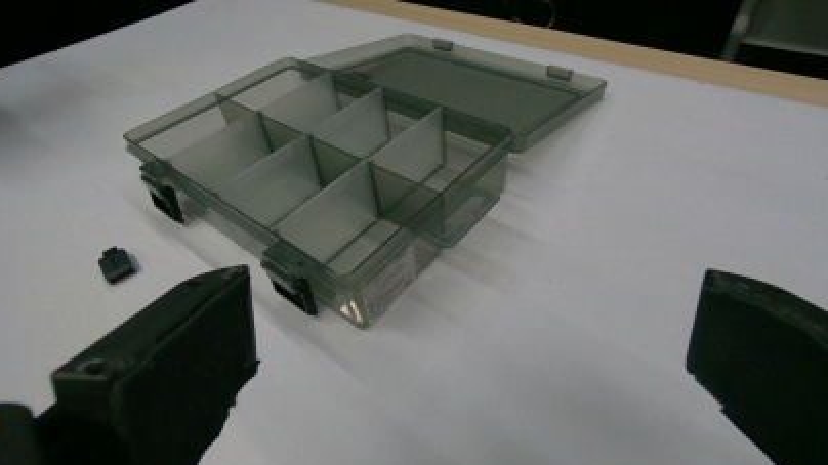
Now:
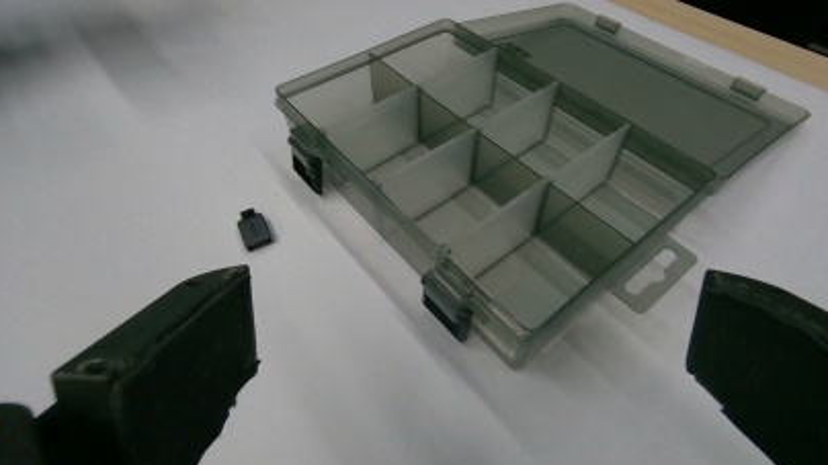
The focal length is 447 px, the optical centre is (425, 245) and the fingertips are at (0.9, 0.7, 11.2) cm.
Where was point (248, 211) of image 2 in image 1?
[110, 250]
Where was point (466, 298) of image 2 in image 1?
[297, 267]
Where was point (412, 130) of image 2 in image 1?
[264, 152]
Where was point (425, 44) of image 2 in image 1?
[272, 81]
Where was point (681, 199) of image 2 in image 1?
[481, 155]
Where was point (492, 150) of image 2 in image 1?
[329, 151]
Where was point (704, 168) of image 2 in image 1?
[504, 129]
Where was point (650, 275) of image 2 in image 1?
[460, 218]
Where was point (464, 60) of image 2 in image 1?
[303, 86]
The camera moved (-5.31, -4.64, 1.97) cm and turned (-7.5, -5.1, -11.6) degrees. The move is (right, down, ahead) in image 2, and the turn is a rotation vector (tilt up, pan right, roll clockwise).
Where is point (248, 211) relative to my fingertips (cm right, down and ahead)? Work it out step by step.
In image 1: (110, 250)
Lens distortion: small
Corrected for the turn = (110, 250) rotated by (7.5, 5.1, 11.6) degrees = (172, 136)
Shift in x = 172 - 248 = -76 px
Pixels from centre = 172 - 425 = -253 px
Depth = (focal length * move right - pixels from centre * move ahead) / shift = (447 * (-5.31) - (-253) * 1.97) / (-76) = (-2373.57 - (-498.41)) / (-76) = -1875.16 / (-76) = 24.7 cm
Right of the camera = (x - centre x) * depth / focal length = (248 - 425) * 24.7 / 447 = -9.8 cm
Down from the camera = (y - centre y) * depth / focal length = (211 - 245) * 24.7 / 447 = -1.9 cm
Offset = (right, down, depth) - fingertips = (-9.8, -1.9, 24.7) - (0.9, 0.7, 11.2) = (-10.7, -2.6, 13.5) cm
Would closing now pinch that exact spot? no
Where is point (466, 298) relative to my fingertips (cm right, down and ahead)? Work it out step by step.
In image 1: (297, 267)
Lens distortion: small
Corrected for the turn = (297, 267) rotated by (7.5, 5.1, 11.6) degrees = (342, 187)
Shift in x = 342 - 466 = -124 px
Pixels from centre = 342 - 425 = -83 px
Depth = (focal length * move right - pixels from centre * move ahead) / shift = (447 * (-5.31) - (-83) * 1.97) / (-124) = (-2373.57 - (-163.51)) / (-124) = -2210.06 / (-124) = 17.8 cm
Right of the camera = (x - centre x) * depth / focal length = (466 - 425) * 17.8 / 447 = 1.6 cm
Down from the camera = (y - centre y) * depth / focal length = (298 - 245) * 17.8 / 447 = 2.1 cm
Offset = (right, down, depth) - fingertips = (1.6, 2.1, 17.8) - (0.9, 0.7, 11.2) = (0.7, 1.4, 6.6) cm
Would closing now pinch that exact spot? no
